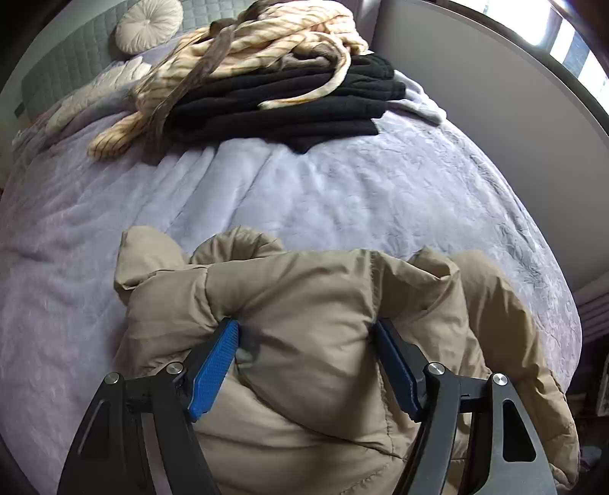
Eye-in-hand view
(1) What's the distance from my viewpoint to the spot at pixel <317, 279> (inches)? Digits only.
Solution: 4.7
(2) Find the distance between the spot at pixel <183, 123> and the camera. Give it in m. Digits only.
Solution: 0.291
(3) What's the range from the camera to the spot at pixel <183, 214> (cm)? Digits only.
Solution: 27.2
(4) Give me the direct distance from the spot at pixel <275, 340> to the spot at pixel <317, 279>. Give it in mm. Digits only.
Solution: 37
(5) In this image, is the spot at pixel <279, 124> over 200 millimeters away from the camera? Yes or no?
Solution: Yes
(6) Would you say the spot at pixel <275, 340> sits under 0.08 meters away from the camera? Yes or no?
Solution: No
